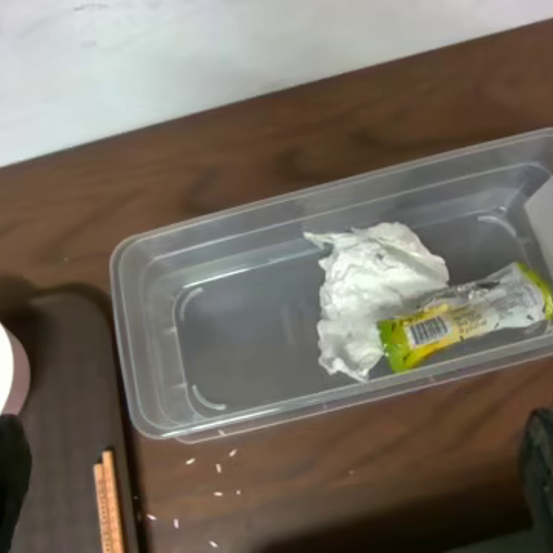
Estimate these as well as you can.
Operator: From the camera's own point of view, is the white tissue toward its right or left?
Robot: right
Operator: Gust hitting the white tissue on its outward-facing side: would it move left or right in the photo?
Robot: left
